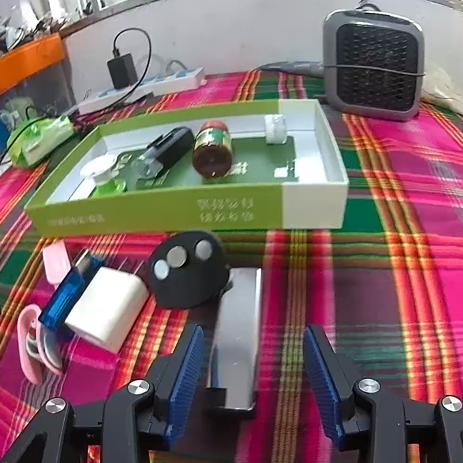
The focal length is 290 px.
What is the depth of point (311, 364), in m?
0.102
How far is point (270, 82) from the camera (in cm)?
41.9
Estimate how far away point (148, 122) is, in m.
0.267
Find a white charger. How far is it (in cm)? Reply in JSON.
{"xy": [108, 308], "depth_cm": 13.1}
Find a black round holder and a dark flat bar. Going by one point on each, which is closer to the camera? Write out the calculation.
Black round holder: pixel (190, 268), depth ≈ 14.6 cm
Dark flat bar: pixel (236, 343), depth ≈ 12.6 cm
Comparison: 12.6 < 14.6
Closer: dark flat bar
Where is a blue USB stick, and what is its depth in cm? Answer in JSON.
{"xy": [68, 289], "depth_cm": 13.8}
